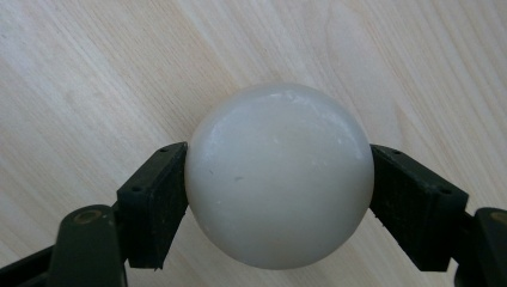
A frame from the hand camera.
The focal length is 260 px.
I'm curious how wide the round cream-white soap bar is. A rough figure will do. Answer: about 0.06 m
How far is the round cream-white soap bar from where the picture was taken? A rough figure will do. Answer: about 0.07 m
